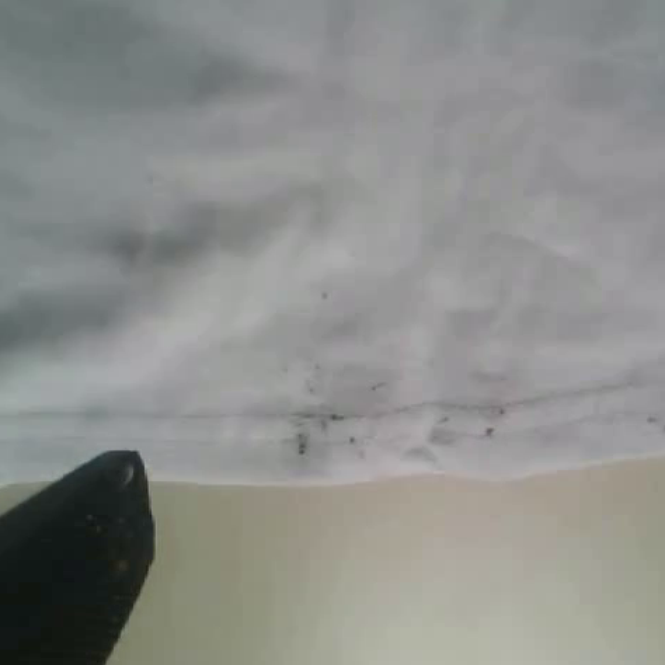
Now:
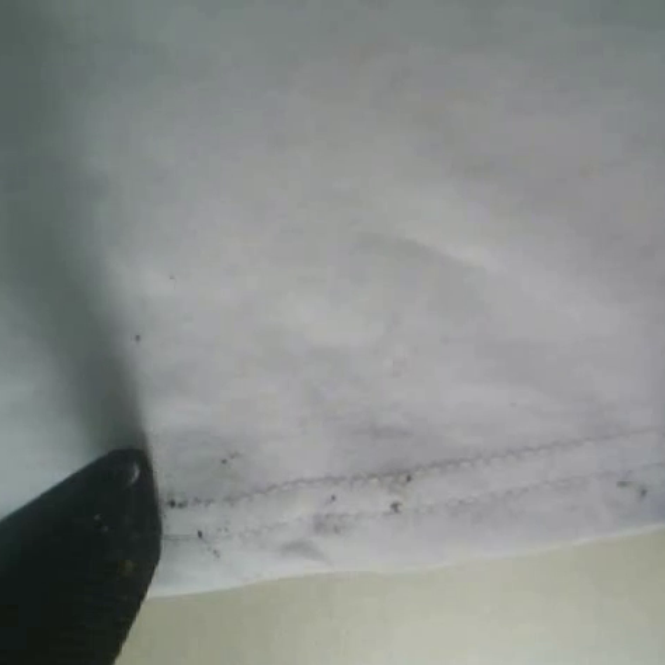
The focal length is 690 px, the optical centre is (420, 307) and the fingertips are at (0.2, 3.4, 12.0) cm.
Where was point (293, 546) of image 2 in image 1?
[415, 451]
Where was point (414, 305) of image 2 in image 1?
[521, 284]
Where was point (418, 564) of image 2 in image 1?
[502, 472]
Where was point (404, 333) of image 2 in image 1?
[513, 304]
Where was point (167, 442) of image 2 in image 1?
[335, 373]
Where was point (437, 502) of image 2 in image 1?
[519, 429]
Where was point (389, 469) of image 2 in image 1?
[488, 403]
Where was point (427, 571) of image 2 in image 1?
[507, 478]
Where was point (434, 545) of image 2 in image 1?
[514, 459]
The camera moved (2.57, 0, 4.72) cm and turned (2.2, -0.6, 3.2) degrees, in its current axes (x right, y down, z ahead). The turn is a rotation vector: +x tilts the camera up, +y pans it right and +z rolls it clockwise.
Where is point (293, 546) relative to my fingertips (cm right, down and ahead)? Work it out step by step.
Same point in image 1: (415, 451)
Lens distortion: small
Without the rotation = (415, 451) rotated by (-2.2, 0.6, -3.2) degrees = (431, 479)
Shift in x = 431 - 293 = 138 px
Pixels from centre = 431 - 420 = 11 px
Depth = (focal length * move right - pixels from centre * move ahead) / shift = (690 * 2.57 - 11 * 4.72) / 138 = (1773.3 - 51.92) / 138 = 1721.38 / 138 = 12.5 cm
Right of the camera = (x - centre x) * depth / focal length = (293 - 420) * 12.5 / 690 = -2.3 cm
Down from the camera = (y - centre y) * depth / focal length = (546 - 307) * 12.5 / 690 = 4.3 cm
From the fingertips = (right, down, depth) - fingertips = (-2.3, 4.3, 12.5) - (0.2, 3.4, 12.0) = (-2.5, 0.9, 0.5) cm
Between the fingers? maybe
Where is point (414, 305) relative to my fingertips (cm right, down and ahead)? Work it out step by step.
Same point in image 1: (521, 284)
Lens distortion: small
Without the rotation = (521, 284) rotated by (-2.2, 0.6, -3.2) degrees = (528, 305)
Shift in x = 528 - 414 = 114 px
Pixels from centre = 528 - 420 = 108 px
Depth = (focal length * move right - pixels from centre * move ahead) / shift = (690 * 2.57 - 108 * 4.72) / 114 = (1773.3 - 509.76) / 114 = 1263.54 / 114 = 11.1 cm
Right of the camera = (x - centre x) * depth / focal length = (414 - 420) * 11.1 / 690 = -0.1 cm
Down from the camera = (y - centre y) * depth / focal length = (305 - 307) * 11.1 / 690 = 0.0 cm
From the fingertips = (right, down, depth) - fingertips = (-0.1, 0.0, 11.1) - (0.2, 3.4, 12.0) = (-0.3, -3.4, -0.9) cm
Between the fingers? no
